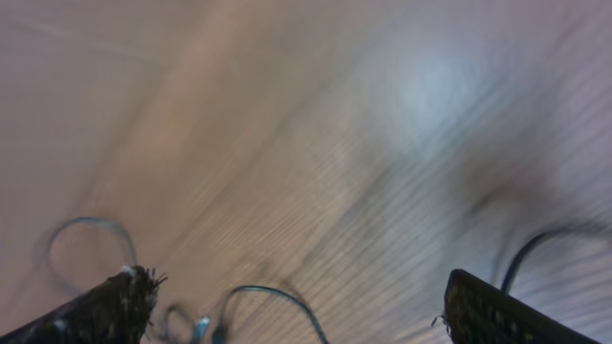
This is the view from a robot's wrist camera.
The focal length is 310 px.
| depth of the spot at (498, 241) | 23.3 centimetres. |
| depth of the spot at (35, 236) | 49.1 centimetres. |
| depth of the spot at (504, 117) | 22.7 centimetres. |
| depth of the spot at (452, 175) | 24.5 centimetres. |
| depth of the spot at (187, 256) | 38.3 centimetres. |
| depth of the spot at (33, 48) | 26.9 centimetres. |
